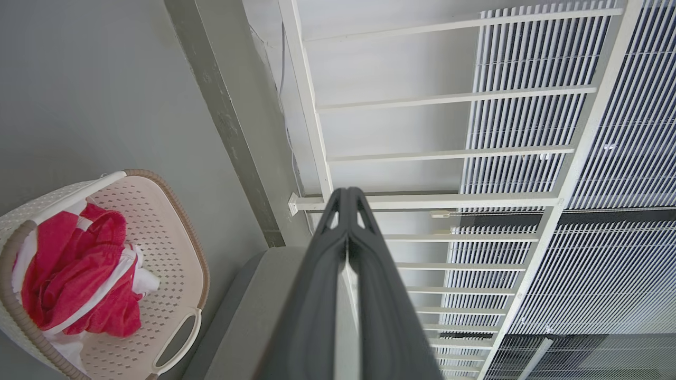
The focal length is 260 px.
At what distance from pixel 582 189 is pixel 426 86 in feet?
2.29

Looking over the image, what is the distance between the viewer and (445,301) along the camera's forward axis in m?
1.32

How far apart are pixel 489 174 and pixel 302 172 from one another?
2.526ft

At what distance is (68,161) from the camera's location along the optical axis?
376mm

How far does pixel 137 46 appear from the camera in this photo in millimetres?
495

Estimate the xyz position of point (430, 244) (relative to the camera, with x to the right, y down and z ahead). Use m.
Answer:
(0.438, 0.295, 1.206)

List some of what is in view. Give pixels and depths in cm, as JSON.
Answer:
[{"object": "basket", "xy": [158, 221], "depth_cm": 43.1}]

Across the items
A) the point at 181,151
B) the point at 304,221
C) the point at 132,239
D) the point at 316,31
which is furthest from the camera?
the point at 304,221

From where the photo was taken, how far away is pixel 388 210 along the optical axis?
1238 mm

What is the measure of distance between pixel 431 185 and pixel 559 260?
25.68 inches

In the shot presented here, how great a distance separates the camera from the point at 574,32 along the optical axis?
2.036 ft

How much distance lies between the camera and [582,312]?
4.061 feet

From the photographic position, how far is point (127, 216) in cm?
41.5

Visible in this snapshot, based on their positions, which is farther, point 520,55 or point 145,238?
point 520,55

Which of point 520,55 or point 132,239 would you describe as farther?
point 520,55

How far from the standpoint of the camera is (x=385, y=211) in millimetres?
1242

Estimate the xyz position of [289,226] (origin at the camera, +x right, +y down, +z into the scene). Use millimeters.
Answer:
(-193, 180, 1036)

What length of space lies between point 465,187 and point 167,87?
958mm
